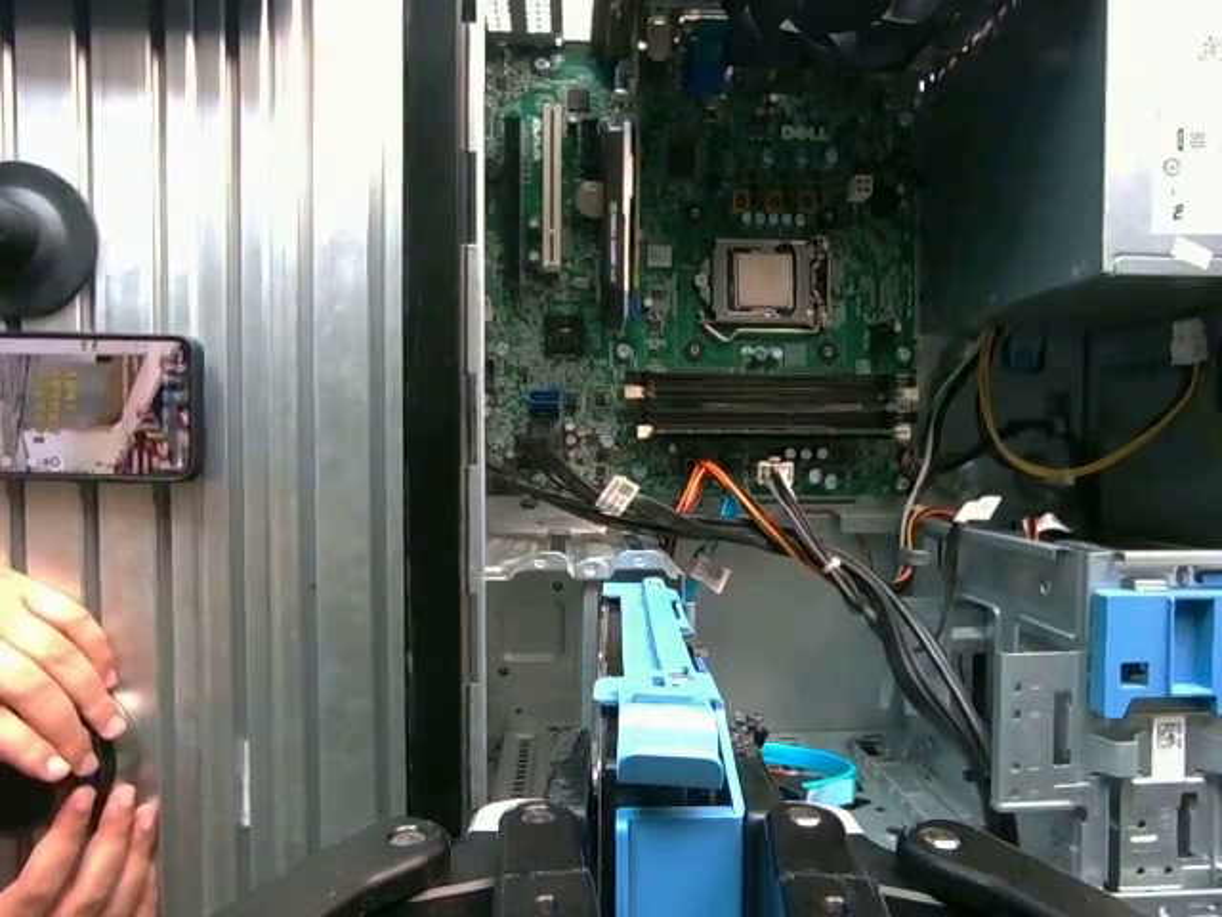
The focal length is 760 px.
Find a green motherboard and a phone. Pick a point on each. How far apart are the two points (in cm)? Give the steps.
Green motherboard: pixel (766, 186), depth ≈ 41.4 cm
Phone: pixel (96, 405), depth ≈ 40.1 cm
Offset across the image ≈ 38.2 cm
Depth offset = 41.4 - 40.1 = 1.3 cm
Distance = √(offset across the image² + depth offset²) = √(38.2² + 1.3²) = 38.2 cm
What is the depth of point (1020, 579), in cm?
32.4
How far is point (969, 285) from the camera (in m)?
0.380
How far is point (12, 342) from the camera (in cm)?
40.0
